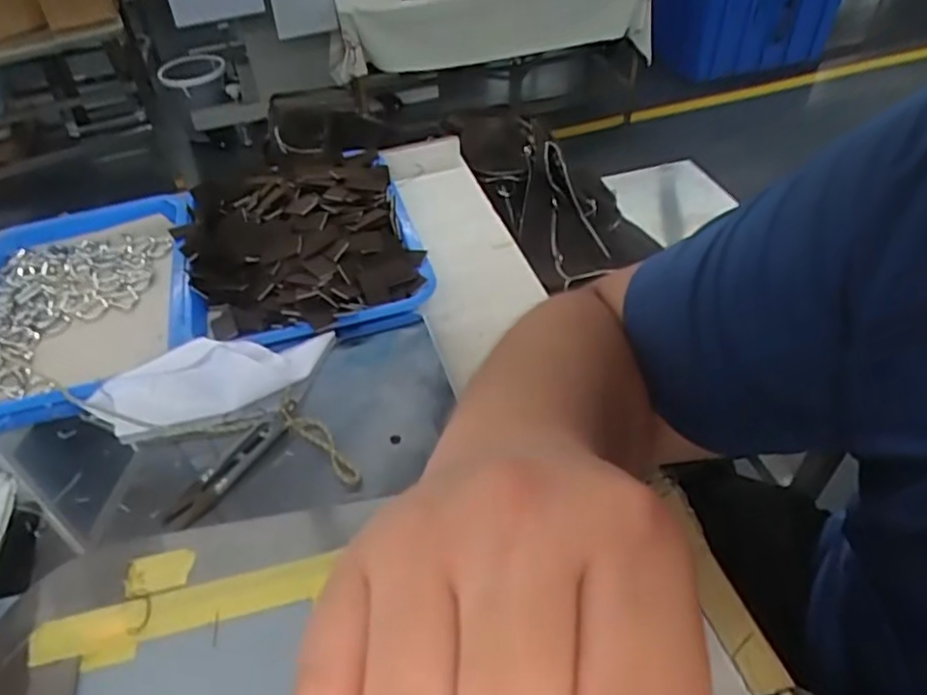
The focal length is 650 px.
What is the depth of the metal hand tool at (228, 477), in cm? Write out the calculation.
Opposite edges: (167, 530), (277, 421)
Actual span across the view ≈ 10.6 cm
Span in the image = √((277 - 167)² + (530 - 421)²) = 155 px
Depth = focal length · actual span / span in the image = 650 · 10.6 / 155 = 44.5 cm
